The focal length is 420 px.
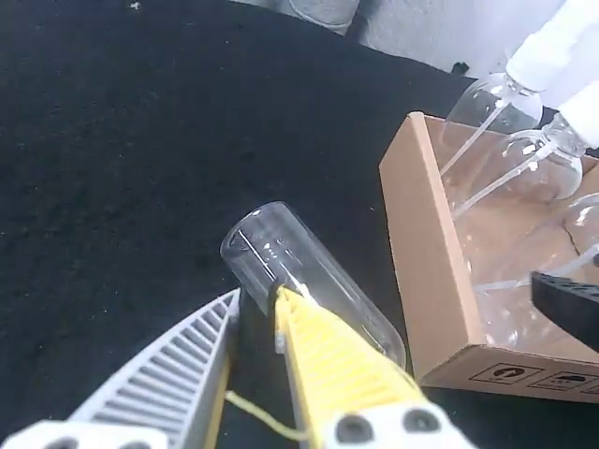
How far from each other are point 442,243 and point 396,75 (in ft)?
0.737

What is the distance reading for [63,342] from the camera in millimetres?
181

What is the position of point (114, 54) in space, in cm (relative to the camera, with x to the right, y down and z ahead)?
(-12.1, -11.4, 29.5)

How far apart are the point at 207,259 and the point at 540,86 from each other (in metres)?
0.187

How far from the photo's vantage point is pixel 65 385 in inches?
6.78

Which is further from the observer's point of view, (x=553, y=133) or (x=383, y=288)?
(x=383, y=288)

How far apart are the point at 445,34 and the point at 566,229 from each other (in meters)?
0.262

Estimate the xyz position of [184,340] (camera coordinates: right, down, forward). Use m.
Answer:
(-0.026, 0.030, 0.106)

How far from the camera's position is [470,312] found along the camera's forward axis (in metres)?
0.179

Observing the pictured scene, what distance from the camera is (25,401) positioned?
6.51 inches

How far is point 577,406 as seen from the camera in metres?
0.228

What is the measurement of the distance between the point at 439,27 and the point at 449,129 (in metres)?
0.272

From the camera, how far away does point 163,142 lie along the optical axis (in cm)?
26.0

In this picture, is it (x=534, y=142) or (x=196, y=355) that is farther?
(x=534, y=142)

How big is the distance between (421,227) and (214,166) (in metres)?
0.127

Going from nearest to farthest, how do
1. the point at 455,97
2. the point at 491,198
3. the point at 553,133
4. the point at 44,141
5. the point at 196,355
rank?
the point at 196,355 < the point at 553,133 < the point at 44,141 < the point at 491,198 < the point at 455,97

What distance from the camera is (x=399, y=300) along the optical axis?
0.784 feet

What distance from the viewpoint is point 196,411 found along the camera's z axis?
0.280 ft

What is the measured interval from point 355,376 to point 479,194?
0.158m

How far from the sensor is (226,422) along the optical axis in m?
0.180

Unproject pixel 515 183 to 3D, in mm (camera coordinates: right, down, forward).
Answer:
(104, -16, 197)

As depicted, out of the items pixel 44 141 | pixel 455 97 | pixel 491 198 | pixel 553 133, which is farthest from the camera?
pixel 455 97

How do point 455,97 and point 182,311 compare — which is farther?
point 455,97
